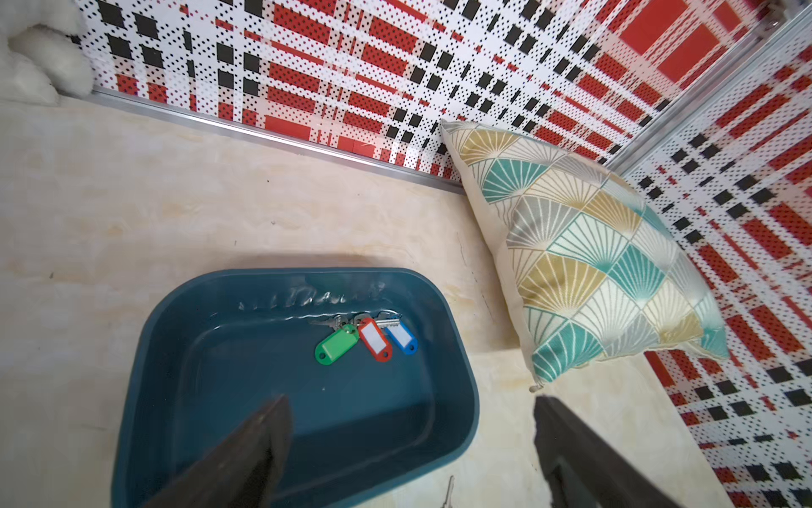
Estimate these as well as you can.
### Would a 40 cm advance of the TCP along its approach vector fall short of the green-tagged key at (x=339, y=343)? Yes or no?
no

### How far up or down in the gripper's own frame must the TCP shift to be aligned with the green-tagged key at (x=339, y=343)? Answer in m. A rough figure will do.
0.12 m down

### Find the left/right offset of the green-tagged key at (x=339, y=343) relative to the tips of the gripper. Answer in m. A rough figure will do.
0.07 m to the left

